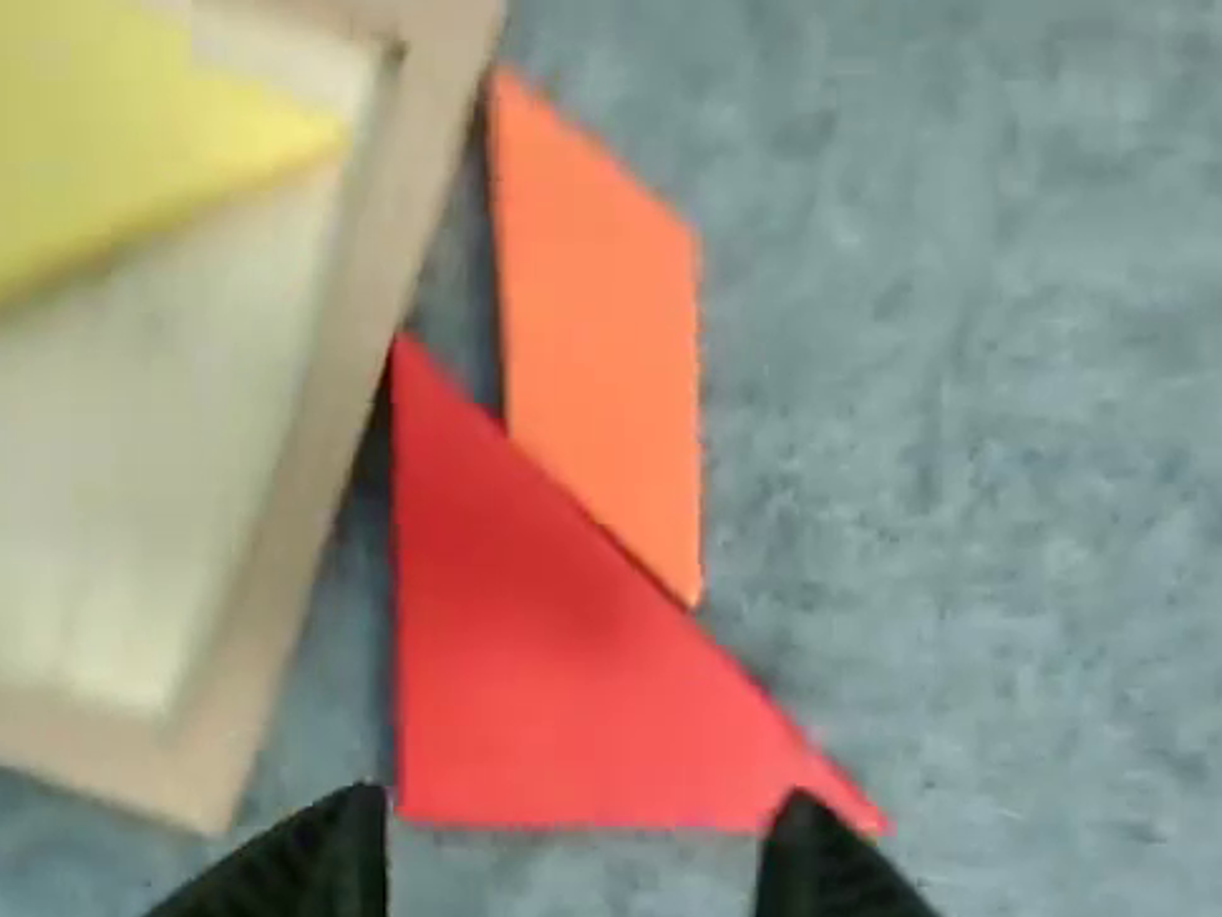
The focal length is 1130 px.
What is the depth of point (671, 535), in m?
0.156
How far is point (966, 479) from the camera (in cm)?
15.9
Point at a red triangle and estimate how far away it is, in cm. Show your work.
Location: (565, 699)
Opposite edges: (407, 818), (646, 579)
Size in the image = √((646 − 407)² + (818 − 579)²) = 338 px
True size ≈ 4.7 cm
Distance from the camera = focal length × true size / size in the image = 1130 × 4.7 / 338 = 15.7 cm
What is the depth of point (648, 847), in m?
0.168
